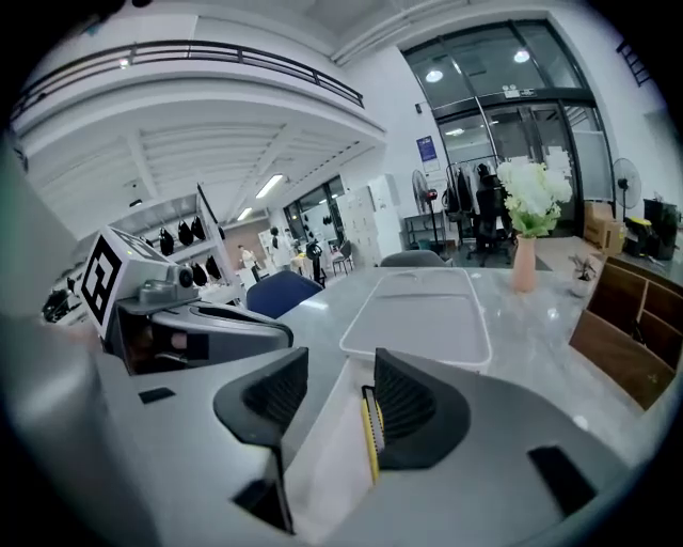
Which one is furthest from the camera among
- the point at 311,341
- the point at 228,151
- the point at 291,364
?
the point at 228,151

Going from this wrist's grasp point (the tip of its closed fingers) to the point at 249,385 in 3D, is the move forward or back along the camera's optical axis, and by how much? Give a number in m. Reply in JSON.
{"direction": "back", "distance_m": 0.061}

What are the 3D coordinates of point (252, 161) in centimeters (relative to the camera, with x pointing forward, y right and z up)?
(237.4, -165.5, 198.2)

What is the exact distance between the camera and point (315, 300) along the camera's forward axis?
611 millimetres

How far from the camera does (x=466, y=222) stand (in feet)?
8.205

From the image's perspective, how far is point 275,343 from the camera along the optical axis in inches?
4.28

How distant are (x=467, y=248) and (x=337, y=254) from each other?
9.380 feet

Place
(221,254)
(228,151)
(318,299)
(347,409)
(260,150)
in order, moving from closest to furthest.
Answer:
(347,409)
(318,299)
(221,254)
(228,151)
(260,150)

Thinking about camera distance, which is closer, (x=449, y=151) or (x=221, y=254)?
(x=221, y=254)

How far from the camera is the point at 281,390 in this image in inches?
2.48

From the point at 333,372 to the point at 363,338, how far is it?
114 mm

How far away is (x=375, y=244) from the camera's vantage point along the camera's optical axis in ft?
10.975

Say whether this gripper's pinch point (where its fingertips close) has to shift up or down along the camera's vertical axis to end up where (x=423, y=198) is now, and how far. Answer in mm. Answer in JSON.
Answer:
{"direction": "up", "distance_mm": 1091}

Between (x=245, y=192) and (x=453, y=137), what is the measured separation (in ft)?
14.783

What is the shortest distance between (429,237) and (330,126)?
8.475 feet

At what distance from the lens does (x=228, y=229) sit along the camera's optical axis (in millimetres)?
4240

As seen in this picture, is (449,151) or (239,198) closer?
(449,151)

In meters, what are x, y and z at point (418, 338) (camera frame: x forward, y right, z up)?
(0.196, 0.102, -0.092)

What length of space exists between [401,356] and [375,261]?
3.478 m

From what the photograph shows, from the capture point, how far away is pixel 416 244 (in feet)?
9.686

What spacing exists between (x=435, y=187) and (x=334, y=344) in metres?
3.287

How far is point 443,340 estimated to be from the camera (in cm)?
17.6

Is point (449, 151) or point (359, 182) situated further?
point (359, 182)

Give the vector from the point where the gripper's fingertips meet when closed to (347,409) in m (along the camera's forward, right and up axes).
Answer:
(0.079, 0.013, -0.144)

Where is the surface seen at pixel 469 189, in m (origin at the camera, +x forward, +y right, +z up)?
(2.048, 2.044, 1.311)

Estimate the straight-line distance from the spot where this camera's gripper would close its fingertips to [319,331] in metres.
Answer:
0.333

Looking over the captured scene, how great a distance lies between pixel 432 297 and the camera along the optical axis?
0.866ft
